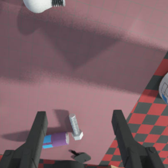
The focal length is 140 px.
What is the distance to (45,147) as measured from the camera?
0.225m

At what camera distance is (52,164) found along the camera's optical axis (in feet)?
0.958

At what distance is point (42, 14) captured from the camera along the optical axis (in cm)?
14.1

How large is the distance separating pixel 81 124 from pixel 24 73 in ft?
0.396

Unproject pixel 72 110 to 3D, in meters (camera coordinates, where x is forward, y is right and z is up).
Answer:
(0.213, -0.018, -0.040)

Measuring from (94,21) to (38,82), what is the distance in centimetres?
10.1

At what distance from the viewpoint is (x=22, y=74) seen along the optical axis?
0.176 meters

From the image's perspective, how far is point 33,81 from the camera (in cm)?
18.2

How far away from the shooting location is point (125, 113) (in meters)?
0.222

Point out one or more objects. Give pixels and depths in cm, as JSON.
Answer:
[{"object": "bolt", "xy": [76, 131], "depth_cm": 22.1}, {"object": "battery", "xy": [56, 140], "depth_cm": 22.2}, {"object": "key", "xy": [81, 156], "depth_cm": 27.6}]

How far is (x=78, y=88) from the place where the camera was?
192mm

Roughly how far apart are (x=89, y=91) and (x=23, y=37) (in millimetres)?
107

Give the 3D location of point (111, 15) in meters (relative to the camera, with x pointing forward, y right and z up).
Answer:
(0.146, 0.029, 0.070)

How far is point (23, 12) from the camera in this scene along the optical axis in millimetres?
139
